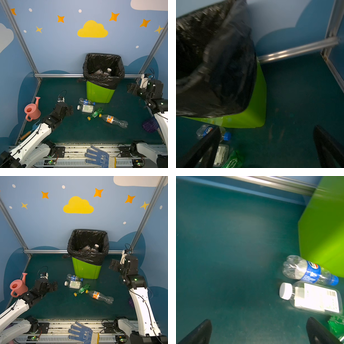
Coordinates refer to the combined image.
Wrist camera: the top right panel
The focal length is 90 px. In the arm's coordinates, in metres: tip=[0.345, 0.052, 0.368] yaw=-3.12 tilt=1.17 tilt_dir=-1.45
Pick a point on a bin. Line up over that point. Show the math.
Bin: pixel (245, 120)
Going straight down, the gripper lands at: (284, 152)
Gap right in the image: about -0.110 m
Gap up in the image: about 0.077 m
Image right, in the arm's axes = (cos(yaw), sin(yaw)) = (cos(-3.12), sin(-3.12)) = (-1.000, -0.022)
Image up, in the arm's axes = (-sin(yaw), cos(yaw)) = (0.022, -1.000)
Move = gap right * image right + gap up * image up = -0.110 * (-1.000, -0.022) + 0.077 * (0.022, -1.000) = (0.112, -0.075) m
New position = tip + move = (0.345, 0.052) + (0.112, -0.075) = (0.457, -0.023) m
Length of the move = sqrt(0.112^2 + (-0.075)^2) = 0.135 m
Lined up before moving (within 0.02 m)? 0.135 >= 0.02, so no
